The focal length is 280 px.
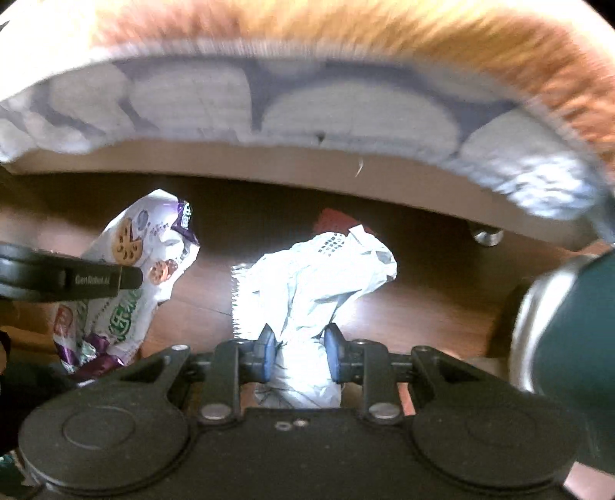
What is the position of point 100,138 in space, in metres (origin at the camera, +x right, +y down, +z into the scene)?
(-0.201, -0.125, 0.216)

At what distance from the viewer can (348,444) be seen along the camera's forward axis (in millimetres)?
48

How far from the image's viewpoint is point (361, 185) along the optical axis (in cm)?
24.1

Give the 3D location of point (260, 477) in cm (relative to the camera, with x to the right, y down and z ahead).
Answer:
(-0.7, 3.7, 3.9)

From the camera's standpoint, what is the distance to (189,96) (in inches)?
6.29

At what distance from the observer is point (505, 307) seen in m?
0.387

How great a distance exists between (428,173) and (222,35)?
0.562 feet

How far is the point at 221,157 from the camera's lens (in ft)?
0.780

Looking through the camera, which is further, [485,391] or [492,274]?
[492,274]

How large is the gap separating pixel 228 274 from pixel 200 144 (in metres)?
0.230

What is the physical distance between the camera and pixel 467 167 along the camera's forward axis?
171mm

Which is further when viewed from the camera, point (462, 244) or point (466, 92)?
point (462, 244)

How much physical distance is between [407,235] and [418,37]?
35.8 cm

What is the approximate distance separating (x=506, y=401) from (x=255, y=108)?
194 mm

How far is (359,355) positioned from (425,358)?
0.024 meters

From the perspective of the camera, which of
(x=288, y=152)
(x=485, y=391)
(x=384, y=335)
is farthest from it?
(x=384, y=335)

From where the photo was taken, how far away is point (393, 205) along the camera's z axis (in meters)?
0.439

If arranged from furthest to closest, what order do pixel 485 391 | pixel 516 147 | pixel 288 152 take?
1. pixel 288 152
2. pixel 516 147
3. pixel 485 391

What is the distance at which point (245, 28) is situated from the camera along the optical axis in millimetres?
105

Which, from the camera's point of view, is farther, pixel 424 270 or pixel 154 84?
pixel 424 270

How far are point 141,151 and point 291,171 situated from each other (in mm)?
156

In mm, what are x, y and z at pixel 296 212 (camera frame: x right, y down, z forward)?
(-5, -77, 431)

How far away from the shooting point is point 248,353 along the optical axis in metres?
0.100
